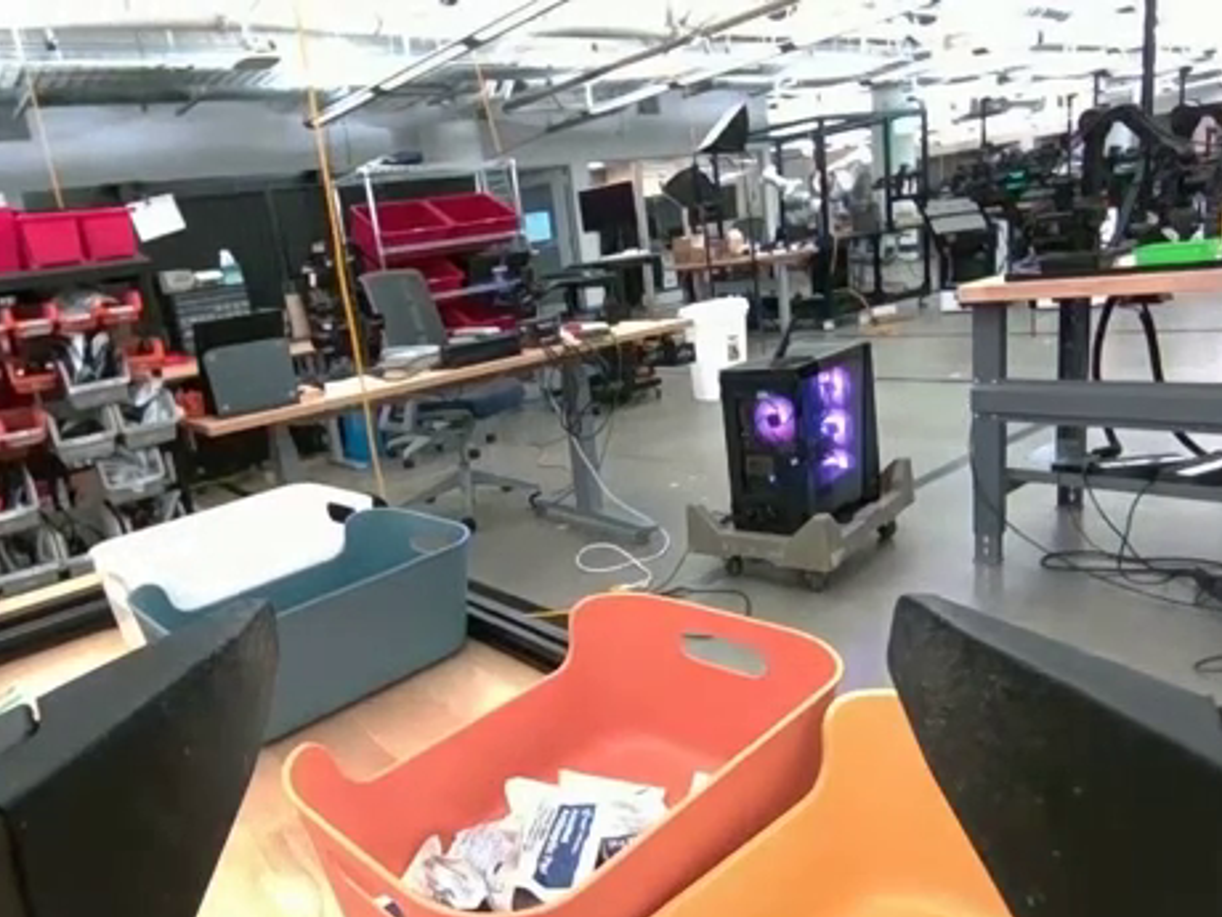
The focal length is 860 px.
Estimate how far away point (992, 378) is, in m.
2.19
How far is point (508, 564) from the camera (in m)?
2.90
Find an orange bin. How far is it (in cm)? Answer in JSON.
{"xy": [644, 716], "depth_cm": 44.1}
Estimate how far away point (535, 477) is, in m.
3.78
